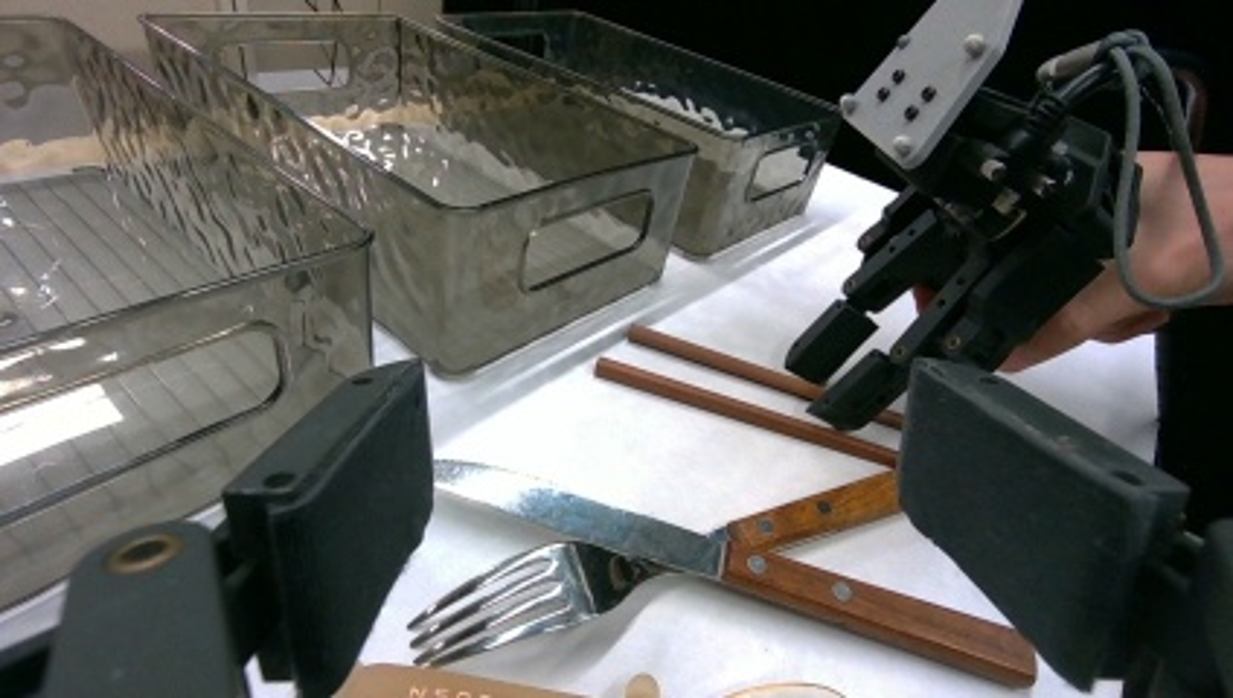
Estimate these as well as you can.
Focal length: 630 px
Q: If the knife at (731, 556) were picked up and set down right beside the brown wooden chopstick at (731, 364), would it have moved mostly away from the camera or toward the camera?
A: away from the camera
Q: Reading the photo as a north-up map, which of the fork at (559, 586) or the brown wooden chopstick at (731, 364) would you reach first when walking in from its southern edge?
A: the fork
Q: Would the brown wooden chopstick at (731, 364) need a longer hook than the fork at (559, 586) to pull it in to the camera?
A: yes
